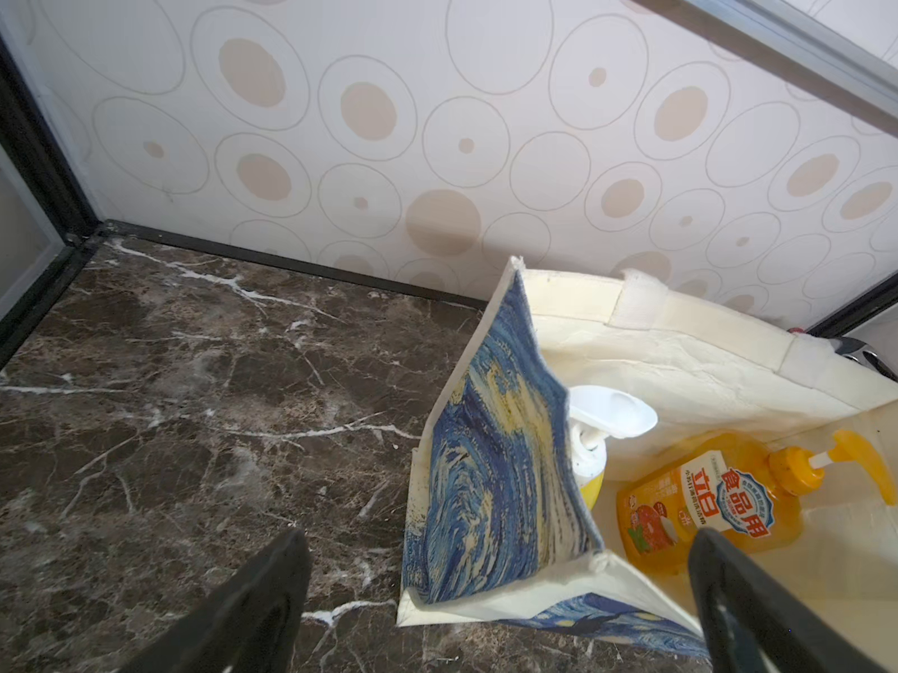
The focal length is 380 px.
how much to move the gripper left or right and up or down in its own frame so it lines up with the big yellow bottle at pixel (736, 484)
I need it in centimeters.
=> Go 21.6 cm to the right and 17.9 cm down.
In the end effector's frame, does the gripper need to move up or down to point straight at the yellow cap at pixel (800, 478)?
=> In the gripper frame, the vertical direction toward the yellow cap at pixel (800, 478) is down.
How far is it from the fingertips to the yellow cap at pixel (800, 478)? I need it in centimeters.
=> 33.9 cm.
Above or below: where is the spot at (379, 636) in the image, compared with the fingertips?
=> In the image, the spot at (379, 636) is below the fingertips.
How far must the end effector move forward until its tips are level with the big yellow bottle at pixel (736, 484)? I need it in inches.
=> That'd be 7.3 in.
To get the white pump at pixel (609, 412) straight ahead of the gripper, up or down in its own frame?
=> To aim directly at the white pump at pixel (609, 412), the end effector must shift, in its own frame, down.
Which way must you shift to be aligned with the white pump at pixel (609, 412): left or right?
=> Going by the photo, right.
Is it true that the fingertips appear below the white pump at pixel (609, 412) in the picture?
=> Yes.
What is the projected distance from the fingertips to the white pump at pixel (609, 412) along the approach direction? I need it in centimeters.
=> Estimated 9.3 cm.
